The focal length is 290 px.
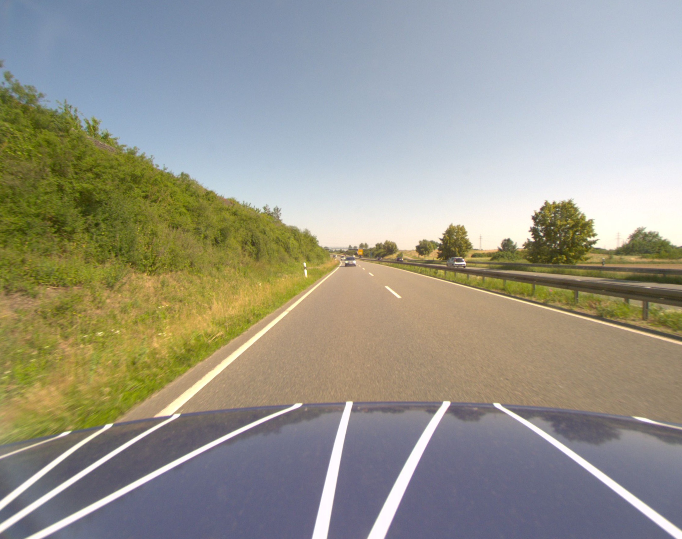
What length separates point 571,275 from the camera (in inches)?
823

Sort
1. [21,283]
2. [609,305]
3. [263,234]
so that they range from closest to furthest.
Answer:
[21,283] → [609,305] → [263,234]

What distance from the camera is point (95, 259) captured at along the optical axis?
844 centimetres

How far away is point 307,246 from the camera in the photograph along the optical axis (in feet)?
146

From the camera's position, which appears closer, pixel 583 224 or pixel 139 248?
pixel 139 248

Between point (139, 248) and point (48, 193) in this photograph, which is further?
point (139, 248)

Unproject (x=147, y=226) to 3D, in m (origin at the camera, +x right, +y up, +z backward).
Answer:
(-7.55, 1.70, -11.48)

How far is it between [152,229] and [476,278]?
52.5ft

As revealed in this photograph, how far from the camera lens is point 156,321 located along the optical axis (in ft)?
25.0

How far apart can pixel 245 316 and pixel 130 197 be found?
8.11 m

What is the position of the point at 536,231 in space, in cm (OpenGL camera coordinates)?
(2028, 391, -2899)

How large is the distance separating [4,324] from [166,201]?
8895mm

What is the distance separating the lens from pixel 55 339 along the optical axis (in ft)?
18.3

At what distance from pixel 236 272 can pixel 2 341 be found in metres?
11.7

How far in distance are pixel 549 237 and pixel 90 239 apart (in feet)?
116

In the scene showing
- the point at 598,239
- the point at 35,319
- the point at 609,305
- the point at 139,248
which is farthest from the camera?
the point at 598,239

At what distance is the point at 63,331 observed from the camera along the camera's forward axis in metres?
5.83

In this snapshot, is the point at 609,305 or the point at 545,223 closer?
the point at 609,305

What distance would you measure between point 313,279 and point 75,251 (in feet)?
37.3

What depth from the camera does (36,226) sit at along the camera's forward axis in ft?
23.4

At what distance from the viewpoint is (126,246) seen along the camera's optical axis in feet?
31.0

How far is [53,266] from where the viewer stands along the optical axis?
6899 millimetres

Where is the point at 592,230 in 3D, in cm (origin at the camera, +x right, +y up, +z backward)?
(2450, 375, -2696)
